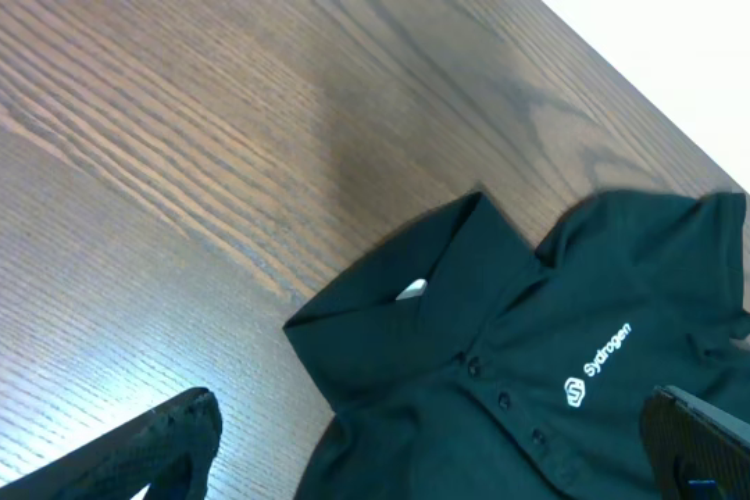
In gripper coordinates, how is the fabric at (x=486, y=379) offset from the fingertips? Right: 0.043m; down: 0.177m; forward: 0.206m
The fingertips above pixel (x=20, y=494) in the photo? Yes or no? Yes
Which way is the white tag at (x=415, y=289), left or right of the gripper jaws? Left
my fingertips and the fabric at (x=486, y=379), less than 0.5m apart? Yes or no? Yes
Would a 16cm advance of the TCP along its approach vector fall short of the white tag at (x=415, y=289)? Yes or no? Yes
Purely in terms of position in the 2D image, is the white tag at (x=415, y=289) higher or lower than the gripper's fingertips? Higher
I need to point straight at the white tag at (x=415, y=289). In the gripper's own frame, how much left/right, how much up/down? Left: 0.013m; down: 0.109m
